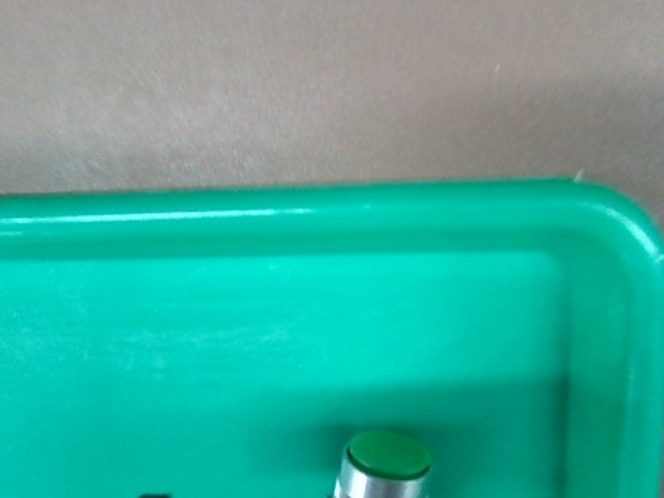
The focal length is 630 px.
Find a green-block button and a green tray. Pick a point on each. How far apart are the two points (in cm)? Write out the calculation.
Green-block button: at (382, 453), depth ~ 18.1 cm
Green tray: at (81, 353), depth ~ 19.9 cm
Difference in the image plane ~ 10.0 cm
Depth difference = 19.9 - 18.1 = 1.8 cm
Total distance = sqrt(difference in the image plane**2 + depth difference**2) = sqrt(10.0**2 + 1.8**2) = 10.2 cm
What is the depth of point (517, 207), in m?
0.152
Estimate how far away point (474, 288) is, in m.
0.184
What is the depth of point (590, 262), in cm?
16.7
